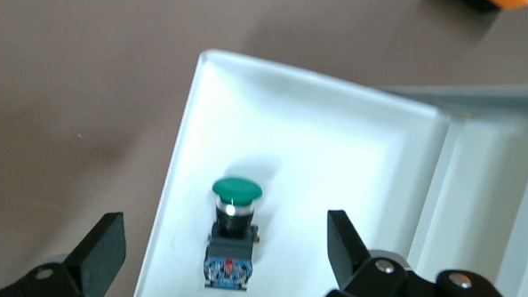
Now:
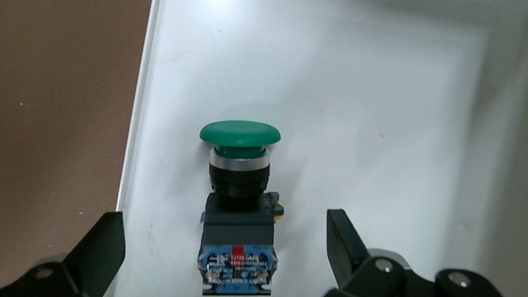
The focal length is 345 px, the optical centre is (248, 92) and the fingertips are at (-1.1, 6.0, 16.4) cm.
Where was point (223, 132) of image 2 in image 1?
[227, 189]
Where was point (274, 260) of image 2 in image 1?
[250, 270]
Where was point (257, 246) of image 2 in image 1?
[241, 260]
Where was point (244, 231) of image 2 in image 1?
[233, 250]
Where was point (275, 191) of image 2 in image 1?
[256, 225]
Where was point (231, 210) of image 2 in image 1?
[227, 236]
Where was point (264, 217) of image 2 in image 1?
[247, 242]
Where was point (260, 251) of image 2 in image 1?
[243, 263]
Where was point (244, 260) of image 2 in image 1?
[232, 267]
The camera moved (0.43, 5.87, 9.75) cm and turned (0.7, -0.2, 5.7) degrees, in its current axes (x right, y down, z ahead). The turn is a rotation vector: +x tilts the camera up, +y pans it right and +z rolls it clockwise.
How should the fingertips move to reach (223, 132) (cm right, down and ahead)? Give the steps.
Same point in image 1: (227, 189)
Lens distortion: small
Without the rotation = (227, 189) rotated by (-0.7, 0.2, -5.7) degrees = (238, 195)
Disparity in y = 195 − 132 = 63 px
Pixels from centre = 195 − 92 = 103 px
Depth = (focal length × move down − pixels from centre × move ahead) / disparity = (345 × 5.87 − 103 × 9.75) / 63 = (2025.15 − 1004.25) / 63 = 1020.9 / 63 = 16.2 cm
Right of the camera = (x − centre x) × depth / focal length = (223 − 248) × 16.2 / 345 = -1.2 cm
Down from the camera = (y − centre y) × depth / focal length = (132 − 92) × 16.2 / 345 = 1.9 cm
From the fingertips = (right, down, depth) − fingertips = (-1.2, 1.9, 16.2) − (-1.1, 6.0, 16.4) = (-0.1, -4.1, -0.2) cm
Would the fingertips close on that exact spot? no
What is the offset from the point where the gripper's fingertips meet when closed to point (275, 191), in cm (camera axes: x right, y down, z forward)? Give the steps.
Same point in image 1: (256, 225)
Lens distortion: small
Without the rotation = (256, 225) rotated by (-0.7, 0.2, -5.7) degrees = (271, 228)
Disparity in y = 228 − 191 = 37 px
Pixels from centre = 228 − 92 = 136 px
Depth = (focal length × move down − pixels from centre × move ahead) / disparity = (345 × 5.87 − 136 × 9.75) / 37 = (2025.15 − 1326) / 37 = 699.15 / 37 = 18.9 cm
Right of the camera = (x − centre x) × depth / focal length = (275 − 248) × 18.9 / 345 = 1.5 cm
Down from the camera = (y − centre y) × depth / focal length = (191 − 92) × 18.9 / 345 = 5.4 cm
From the fingertips = (right, down, depth) − fingertips = (1.5, 5.4, 18.9) − (-1.1, 6.0, 16.4) = (2.6, -0.6, 2.5) cm
Would the fingertips close on that exact spot? no
